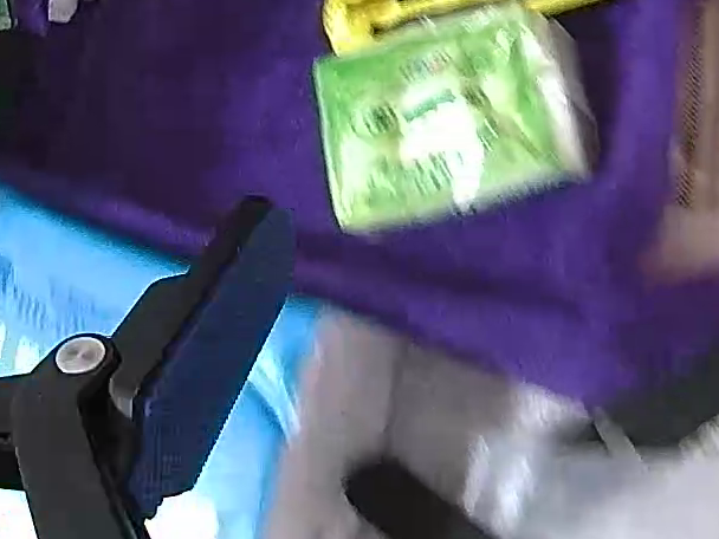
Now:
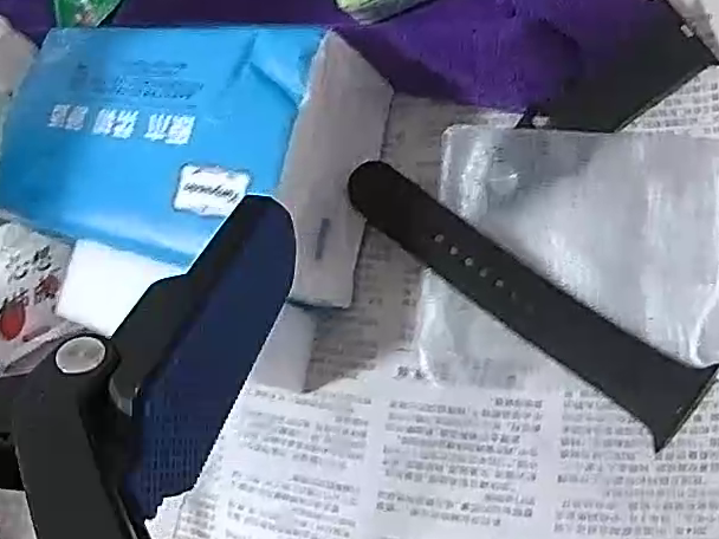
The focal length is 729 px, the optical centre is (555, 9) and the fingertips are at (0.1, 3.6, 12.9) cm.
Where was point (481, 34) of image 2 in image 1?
[530, 295]
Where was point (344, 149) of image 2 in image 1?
[343, 448]
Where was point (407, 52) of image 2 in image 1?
[427, 312]
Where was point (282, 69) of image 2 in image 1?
[266, 380]
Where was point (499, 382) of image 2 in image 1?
out of view
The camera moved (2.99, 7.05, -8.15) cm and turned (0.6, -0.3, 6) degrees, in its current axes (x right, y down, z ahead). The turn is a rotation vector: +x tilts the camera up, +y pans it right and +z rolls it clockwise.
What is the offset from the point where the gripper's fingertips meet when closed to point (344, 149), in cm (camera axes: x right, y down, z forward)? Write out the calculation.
Match in image 1: (343, 448)
Lens distortion: too large to triangulate
Depth by eye ≈ 23.7 cm
Right of the camera ≈ -7.1 cm
Down from the camera ≈ 4.8 cm
From the fingertips = (right, down, depth) - fingertips = (-7.1, 4.8, 23.7) - (0.1, 3.6, 12.9) = (-7.2, 1.2, 10.8) cm
Would closing now pinch that exact spot? no
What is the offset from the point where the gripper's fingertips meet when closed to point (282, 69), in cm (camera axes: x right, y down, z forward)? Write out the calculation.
Match in image 1: (266, 380)
Lens distortion: too large to triangulate
Depth by eye ≈ 22.2 cm
Right of the camera ≈ -8.8 cm
Down from the camera ≈ 1.9 cm
From the fingertips = (right, down, depth) - fingertips = (-8.8, 1.9, 22.2) - (0.1, 3.6, 12.9) = (-8.9, -1.7, 9.3) cm
Would closing now pinch that exact spot? no
